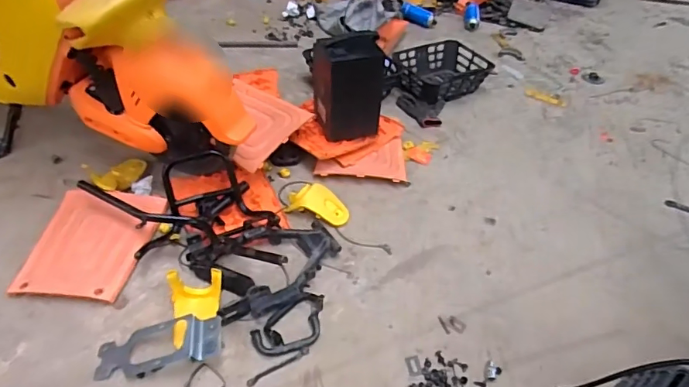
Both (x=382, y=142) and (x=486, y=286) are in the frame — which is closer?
(x=486, y=286)

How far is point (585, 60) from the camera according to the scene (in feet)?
6.720

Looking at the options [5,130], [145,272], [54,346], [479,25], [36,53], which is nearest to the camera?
[54,346]

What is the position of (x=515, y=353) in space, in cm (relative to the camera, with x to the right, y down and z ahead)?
(36.7, 34.3, 105.0)

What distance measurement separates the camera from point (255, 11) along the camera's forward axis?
2.287 m

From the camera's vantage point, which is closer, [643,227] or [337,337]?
[337,337]

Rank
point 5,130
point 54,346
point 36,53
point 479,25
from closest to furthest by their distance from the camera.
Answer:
1. point 54,346
2. point 36,53
3. point 5,130
4. point 479,25

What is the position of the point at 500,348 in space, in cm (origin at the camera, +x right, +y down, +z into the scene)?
(33.8, 33.6, 106.0)

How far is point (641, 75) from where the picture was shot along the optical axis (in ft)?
6.562

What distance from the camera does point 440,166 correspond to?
147.8 cm

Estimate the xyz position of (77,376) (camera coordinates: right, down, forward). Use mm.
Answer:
(-523, 359, 962)

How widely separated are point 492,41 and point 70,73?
5.327ft

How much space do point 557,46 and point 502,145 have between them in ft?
2.695

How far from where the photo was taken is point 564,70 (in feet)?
6.478

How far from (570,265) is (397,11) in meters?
1.426

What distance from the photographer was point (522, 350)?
1053 mm

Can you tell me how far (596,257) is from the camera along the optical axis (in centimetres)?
124.5

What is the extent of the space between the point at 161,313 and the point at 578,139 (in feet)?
4.517

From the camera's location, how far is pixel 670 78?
1973 mm

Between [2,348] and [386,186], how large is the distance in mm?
979

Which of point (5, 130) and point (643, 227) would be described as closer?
point (643, 227)

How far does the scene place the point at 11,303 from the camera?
108.4 centimetres

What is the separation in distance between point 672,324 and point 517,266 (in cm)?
33.4
